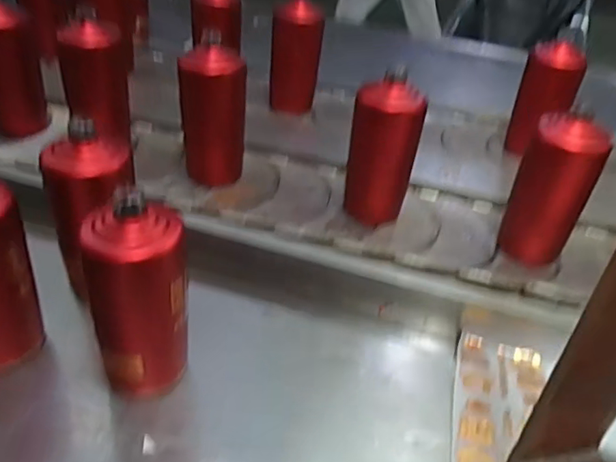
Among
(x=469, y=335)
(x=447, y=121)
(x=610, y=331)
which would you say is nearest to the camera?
(x=610, y=331)

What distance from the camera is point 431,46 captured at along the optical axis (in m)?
1.397

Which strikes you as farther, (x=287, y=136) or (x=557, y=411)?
(x=287, y=136)

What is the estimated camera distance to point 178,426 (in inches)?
18.62

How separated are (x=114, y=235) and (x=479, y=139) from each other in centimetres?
68.0

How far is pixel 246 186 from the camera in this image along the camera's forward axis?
0.755 metres

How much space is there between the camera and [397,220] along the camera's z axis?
717 mm

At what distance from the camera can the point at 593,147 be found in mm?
588

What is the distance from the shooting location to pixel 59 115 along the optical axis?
2.870ft

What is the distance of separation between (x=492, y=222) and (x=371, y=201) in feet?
0.575

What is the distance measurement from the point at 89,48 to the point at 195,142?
18.5 cm

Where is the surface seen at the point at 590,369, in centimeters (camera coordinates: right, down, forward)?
(16.8, 8.2, 32.7)

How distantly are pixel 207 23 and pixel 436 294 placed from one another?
0.587m

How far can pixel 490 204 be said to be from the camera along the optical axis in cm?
76.9

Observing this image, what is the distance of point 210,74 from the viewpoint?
0.666 meters

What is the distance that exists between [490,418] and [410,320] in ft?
0.460

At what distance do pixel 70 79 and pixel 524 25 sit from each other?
1.211 meters

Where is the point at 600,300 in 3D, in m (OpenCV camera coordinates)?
(0.164, 0.039, 0.308)

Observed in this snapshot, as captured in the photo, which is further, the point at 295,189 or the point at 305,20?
the point at 305,20

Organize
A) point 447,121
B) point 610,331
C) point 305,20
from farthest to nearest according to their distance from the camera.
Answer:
1. point 447,121
2. point 305,20
3. point 610,331

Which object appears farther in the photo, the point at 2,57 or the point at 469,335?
the point at 2,57

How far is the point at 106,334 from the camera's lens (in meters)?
0.469

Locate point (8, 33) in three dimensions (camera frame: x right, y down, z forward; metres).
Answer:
(-0.412, -0.271, 0.756)
